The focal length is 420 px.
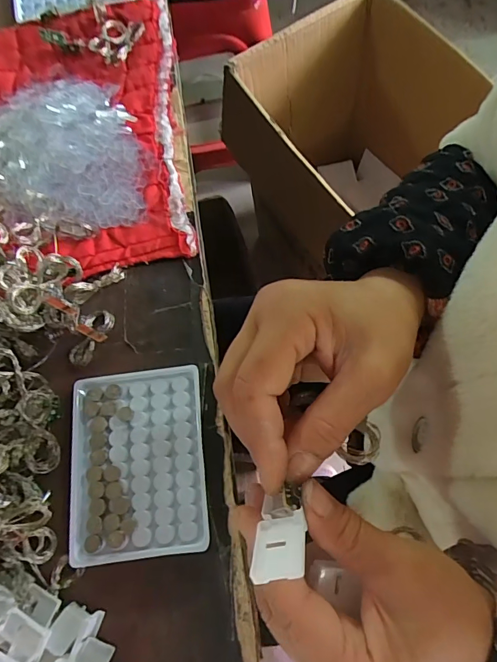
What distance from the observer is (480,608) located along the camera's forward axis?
167 mm

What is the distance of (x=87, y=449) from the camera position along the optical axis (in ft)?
1.019

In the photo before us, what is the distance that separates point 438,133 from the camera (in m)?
1.062

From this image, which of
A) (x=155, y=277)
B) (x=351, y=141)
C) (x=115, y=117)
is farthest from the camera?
(x=351, y=141)

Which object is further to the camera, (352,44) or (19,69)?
(352,44)

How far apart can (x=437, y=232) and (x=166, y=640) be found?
1.018 feet

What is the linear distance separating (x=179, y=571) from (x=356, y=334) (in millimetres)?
218

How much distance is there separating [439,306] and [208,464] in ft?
0.630

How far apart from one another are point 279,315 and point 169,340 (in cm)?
18.4

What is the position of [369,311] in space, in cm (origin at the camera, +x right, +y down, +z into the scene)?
(5.6, -0.9, 18.9)

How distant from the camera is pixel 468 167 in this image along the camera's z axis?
11.13 inches

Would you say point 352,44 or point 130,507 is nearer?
point 130,507

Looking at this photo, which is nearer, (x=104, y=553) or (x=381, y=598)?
(x=381, y=598)

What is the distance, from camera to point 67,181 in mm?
387

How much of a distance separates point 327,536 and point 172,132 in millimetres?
381

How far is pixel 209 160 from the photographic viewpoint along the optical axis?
119.8 centimetres

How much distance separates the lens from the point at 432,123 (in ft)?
3.401

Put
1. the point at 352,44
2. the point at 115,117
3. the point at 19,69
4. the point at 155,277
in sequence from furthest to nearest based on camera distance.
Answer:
the point at 352,44 → the point at 19,69 → the point at 115,117 → the point at 155,277

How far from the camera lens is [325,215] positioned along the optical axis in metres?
0.659

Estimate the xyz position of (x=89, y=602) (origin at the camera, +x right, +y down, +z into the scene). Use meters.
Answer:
(-0.108, 0.186, 0.282)

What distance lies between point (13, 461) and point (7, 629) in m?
0.100

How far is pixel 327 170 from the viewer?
1.057 metres

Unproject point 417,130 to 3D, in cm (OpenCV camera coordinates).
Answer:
(42.9, -50.2, 105.3)
